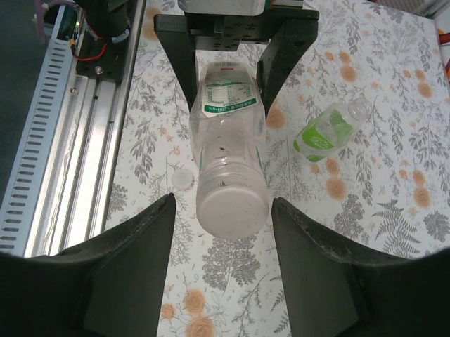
If the gripper had to move its fingertip point to the green-tinted plastic bottle, what x, y, z displacement in centimetres along the camera axes (x right, y down, z forward) would that be? (14.4, -7.2, 25.4)
